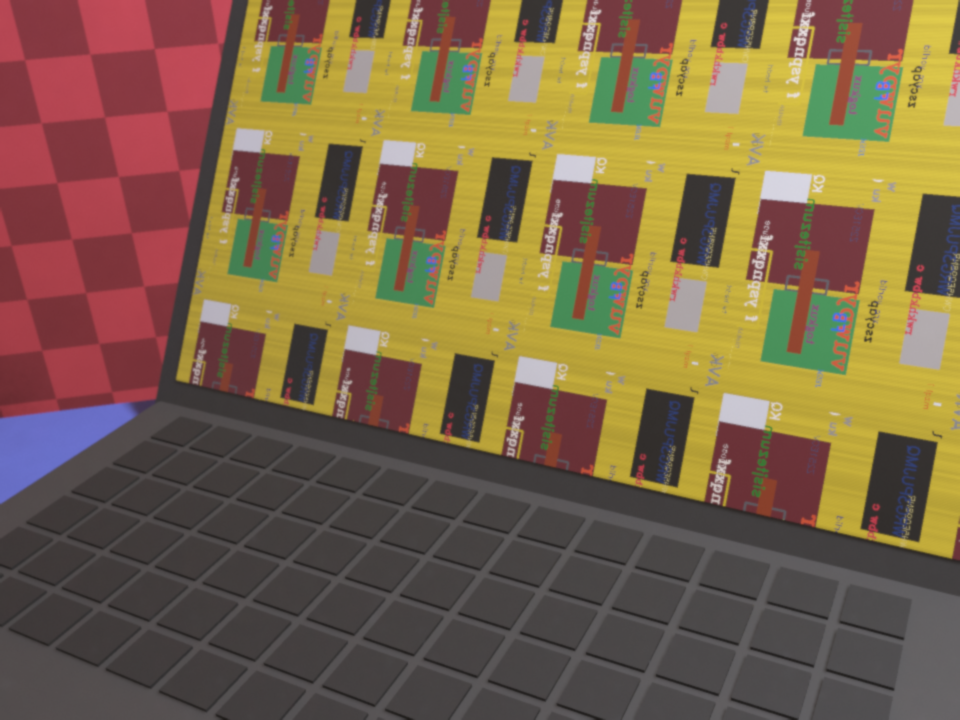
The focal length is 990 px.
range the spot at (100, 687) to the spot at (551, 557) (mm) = 128
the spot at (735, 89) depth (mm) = 307
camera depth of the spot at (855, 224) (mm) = 289
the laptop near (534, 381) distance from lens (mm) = 327
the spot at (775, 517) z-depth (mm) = 291
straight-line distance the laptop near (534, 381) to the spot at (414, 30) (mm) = 137
